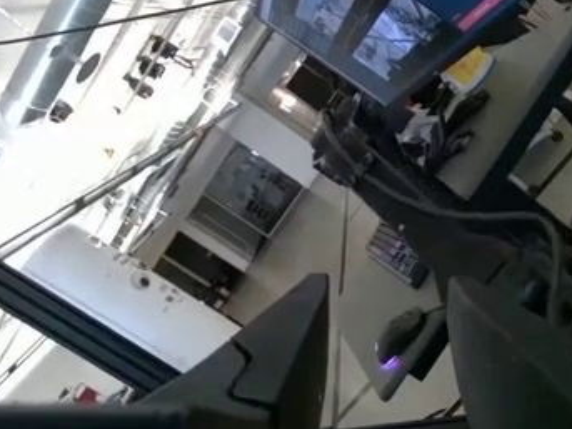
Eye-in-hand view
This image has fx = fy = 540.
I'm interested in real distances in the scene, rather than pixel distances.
The point at [482, 117] and the point at [264, 329] sit about 1.1 m from each other.
The point at [192, 129] appears at a camera distance of 4.9 m.
Comparing the point at [482, 117] and the point at [237, 117], the smaller distance from the camera belongs to the point at [482, 117].
Checking the point at [244, 104] against the point at [264, 329], the one with less depth is the point at [264, 329].
The range from the camera to the point at [417, 279] is 1.0 m.
From the viewpoint of this photo, the point at [274, 154] is 5.1 m away.
